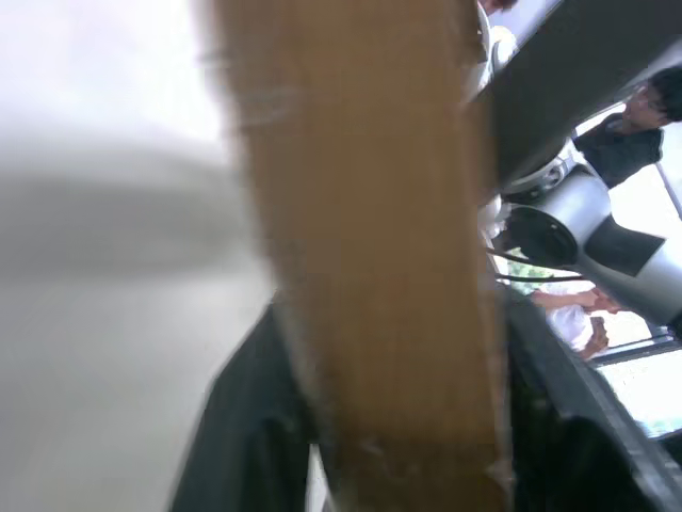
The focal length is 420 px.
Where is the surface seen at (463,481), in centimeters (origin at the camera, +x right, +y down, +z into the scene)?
(1.8, 3.3, 6.0)

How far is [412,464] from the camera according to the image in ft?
0.20

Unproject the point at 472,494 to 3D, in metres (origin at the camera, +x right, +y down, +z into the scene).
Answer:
(0.019, 0.034, 0.061)

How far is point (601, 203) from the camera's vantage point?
33.2 centimetres

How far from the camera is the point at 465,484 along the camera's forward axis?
0.199 ft

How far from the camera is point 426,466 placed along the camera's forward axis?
0.06m

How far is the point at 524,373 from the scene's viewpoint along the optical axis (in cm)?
6.2

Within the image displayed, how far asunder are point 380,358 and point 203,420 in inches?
1.05

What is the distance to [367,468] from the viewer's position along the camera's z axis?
2.46 inches

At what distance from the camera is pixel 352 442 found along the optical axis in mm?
62

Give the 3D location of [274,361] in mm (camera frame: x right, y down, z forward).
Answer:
(-10, 16, 65)

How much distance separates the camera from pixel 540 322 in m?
0.07

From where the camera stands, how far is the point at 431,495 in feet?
0.20
